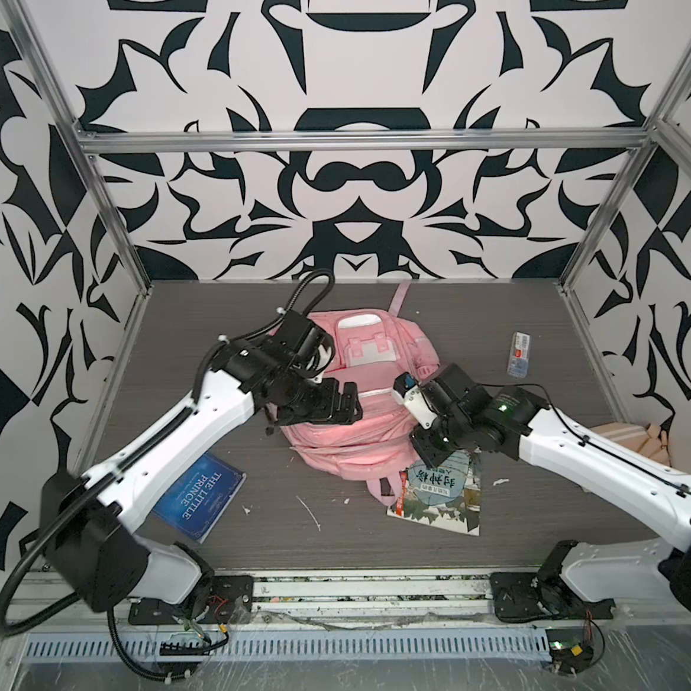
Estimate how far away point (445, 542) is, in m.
0.820
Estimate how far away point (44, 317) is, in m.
0.877
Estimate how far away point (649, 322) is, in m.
0.962
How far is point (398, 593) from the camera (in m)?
0.768
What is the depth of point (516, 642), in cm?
71.8
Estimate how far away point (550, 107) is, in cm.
92.8
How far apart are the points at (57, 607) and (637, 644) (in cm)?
83.3
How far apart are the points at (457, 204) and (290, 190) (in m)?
0.411
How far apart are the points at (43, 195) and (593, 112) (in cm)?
112.4
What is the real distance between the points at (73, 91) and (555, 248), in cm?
119.5
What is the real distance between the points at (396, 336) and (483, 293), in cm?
36.1
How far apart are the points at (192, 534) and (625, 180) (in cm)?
118.8
